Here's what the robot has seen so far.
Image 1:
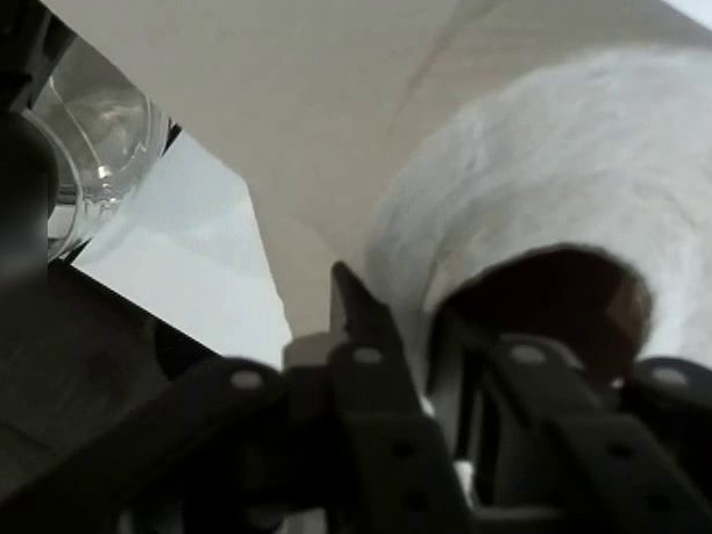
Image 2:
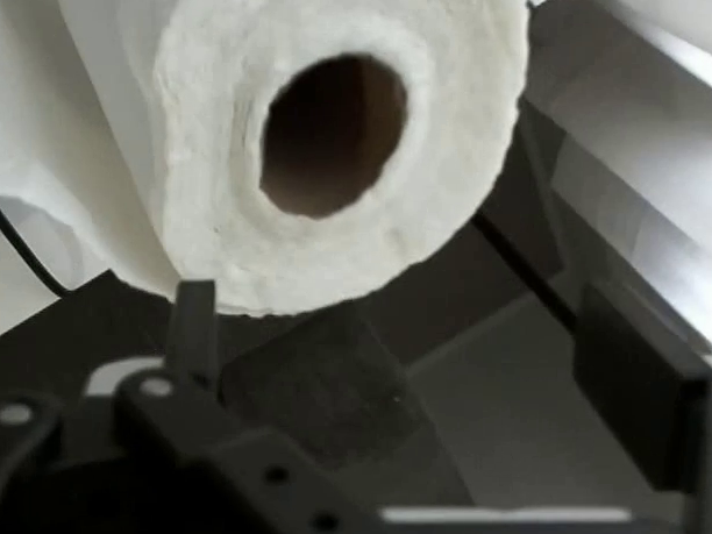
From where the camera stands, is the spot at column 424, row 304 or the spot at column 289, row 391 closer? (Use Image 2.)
the spot at column 289, row 391
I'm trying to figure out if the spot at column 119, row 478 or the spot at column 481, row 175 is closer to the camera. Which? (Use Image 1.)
the spot at column 119, row 478
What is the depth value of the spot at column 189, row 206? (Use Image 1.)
around 0.675 metres
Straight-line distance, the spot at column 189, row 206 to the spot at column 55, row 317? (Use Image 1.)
around 0.554 metres
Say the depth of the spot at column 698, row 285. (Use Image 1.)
around 0.158 metres
